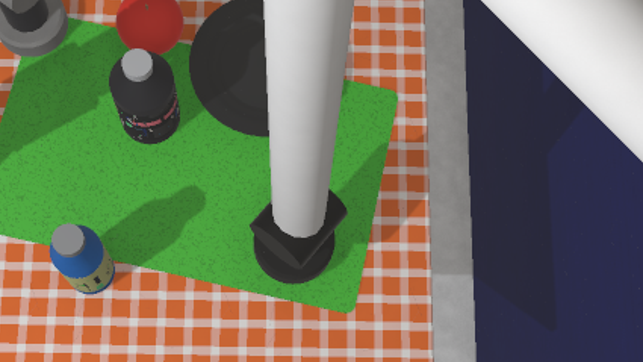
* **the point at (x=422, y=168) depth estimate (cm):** 122
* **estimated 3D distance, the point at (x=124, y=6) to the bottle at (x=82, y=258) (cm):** 31
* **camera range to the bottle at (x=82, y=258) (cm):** 103
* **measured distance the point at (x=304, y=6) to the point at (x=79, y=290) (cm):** 66
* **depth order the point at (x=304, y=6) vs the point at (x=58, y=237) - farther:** point at (x=58, y=237)
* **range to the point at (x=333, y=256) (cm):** 118
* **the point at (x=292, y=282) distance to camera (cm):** 115
